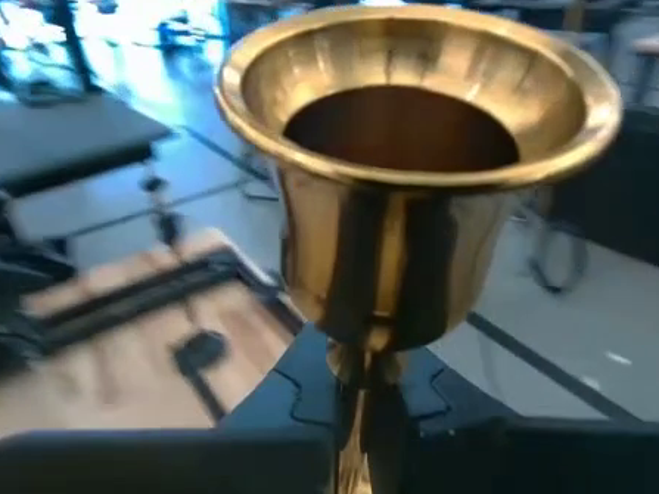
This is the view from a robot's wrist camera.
(1) distance from camera to pixel (229, 218)? (Unit: m) Number only.
Solution: 2.66
(2) Is distance camera to pixel (636, 31) smaller than 3.9 m? Yes or no?
Solution: yes
(3) Need depth of pixel (510, 404) from the camera. (Unit: m) Number only.
Solution: 1.57
(4) Tell me the distance between the camera and pixel (372, 434). (Unit: m) Number only.
Solution: 0.08
(5) From the camera, how far is pixel (239, 416)? (Unit: m) Number only.
Solution: 0.06
(6) the depth at pixel (108, 255)? (Unit: m) Number only.
Solution: 2.37
